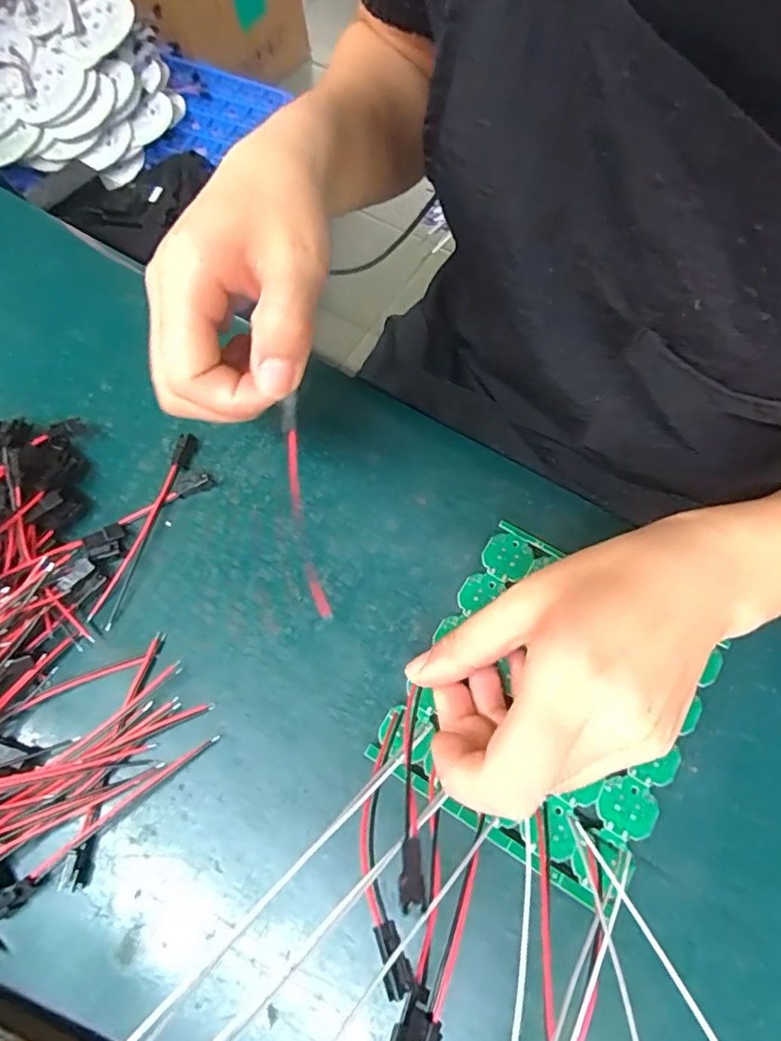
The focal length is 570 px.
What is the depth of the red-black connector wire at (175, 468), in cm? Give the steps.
Edges: (189, 433), (92, 620)
Real size ~ 10.4 cm
Apparent size = sqrt((189 - 92)**2 + (620 - 433)**2) = 211 px
Distance = focal length * real size / apparent size = 570 * 10.4 / 211 = 28.1 cm
